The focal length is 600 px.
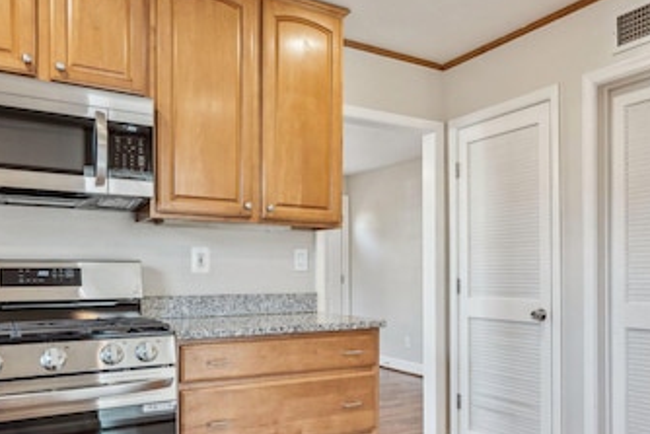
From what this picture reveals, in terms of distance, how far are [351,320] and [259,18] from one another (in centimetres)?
137

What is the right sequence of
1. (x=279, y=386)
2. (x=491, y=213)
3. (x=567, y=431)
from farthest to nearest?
(x=491, y=213) → (x=567, y=431) → (x=279, y=386)

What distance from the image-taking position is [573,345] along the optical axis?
2.81 m

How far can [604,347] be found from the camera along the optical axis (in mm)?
2708

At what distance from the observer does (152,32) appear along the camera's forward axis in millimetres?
2537

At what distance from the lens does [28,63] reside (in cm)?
230

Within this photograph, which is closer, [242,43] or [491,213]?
[242,43]

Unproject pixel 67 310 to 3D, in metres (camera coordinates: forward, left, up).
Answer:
(2.48, 1.02, -0.38)

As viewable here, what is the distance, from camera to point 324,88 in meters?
2.90

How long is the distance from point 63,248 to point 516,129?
2.28 meters

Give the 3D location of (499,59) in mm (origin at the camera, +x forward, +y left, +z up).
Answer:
(3383, -970, 856)

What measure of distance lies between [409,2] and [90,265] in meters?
1.87

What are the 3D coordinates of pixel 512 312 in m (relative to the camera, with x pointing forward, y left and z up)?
(3.18, -1.03, -0.52)

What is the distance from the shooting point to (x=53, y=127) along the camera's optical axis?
2291 millimetres

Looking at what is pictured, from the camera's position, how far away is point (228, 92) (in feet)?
8.72

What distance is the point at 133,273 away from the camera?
8.59 ft

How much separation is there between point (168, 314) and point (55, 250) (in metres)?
0.52

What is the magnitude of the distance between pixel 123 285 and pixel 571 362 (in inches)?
82.9

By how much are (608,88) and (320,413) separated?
6.61ft

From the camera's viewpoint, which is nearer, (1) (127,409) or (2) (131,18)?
(1) (127,409)

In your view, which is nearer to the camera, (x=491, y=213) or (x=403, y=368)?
(x=491, y=213)

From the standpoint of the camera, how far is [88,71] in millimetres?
2405

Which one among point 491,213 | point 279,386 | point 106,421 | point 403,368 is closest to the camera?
point 106,421
